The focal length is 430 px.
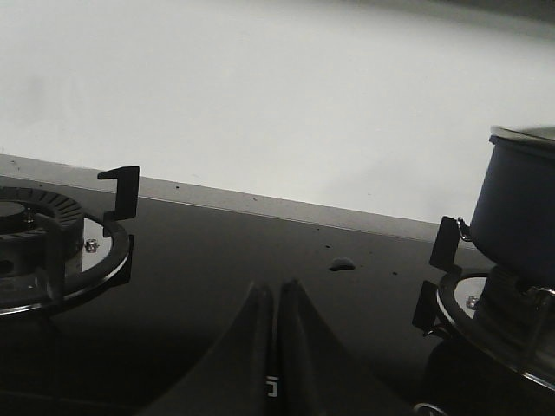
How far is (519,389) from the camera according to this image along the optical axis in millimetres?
273

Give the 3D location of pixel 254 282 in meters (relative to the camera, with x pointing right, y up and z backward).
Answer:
(-0.019, -0.075, -0.350)

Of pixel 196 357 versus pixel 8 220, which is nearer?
pixel 196 357

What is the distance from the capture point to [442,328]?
1.075ft

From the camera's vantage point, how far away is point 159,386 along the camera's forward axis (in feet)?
0.741

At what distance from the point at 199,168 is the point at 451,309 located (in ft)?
1.164

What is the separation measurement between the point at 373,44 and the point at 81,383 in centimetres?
46.6

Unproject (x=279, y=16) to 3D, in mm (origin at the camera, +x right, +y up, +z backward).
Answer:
(2, 209, -513)

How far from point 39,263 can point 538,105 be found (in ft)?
1.909

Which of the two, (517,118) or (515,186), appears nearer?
(515,186)

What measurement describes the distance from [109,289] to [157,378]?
0.097 meters

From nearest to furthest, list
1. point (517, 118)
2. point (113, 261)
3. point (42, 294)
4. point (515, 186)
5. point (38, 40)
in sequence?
point (42, 294)
point (515, 186)
point (113, 261)
point (38, 40)
point (517, 118)

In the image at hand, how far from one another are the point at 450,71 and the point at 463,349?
361mm

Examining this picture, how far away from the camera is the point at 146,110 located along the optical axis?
544 mm

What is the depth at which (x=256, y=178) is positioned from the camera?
1.885 feet

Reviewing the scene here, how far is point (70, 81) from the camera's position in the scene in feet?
1.747

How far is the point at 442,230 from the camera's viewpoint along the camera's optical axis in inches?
15.67

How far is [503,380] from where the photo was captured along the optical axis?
28.0 cm

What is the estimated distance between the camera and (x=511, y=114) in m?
0.557

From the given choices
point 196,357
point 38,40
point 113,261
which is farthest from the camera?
point 38,40

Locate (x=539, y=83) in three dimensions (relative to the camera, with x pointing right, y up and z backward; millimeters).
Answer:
(331, 136, -547)

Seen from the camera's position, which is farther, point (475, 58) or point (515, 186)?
point (475, 58)

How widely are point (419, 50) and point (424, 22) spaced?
0.107 feet
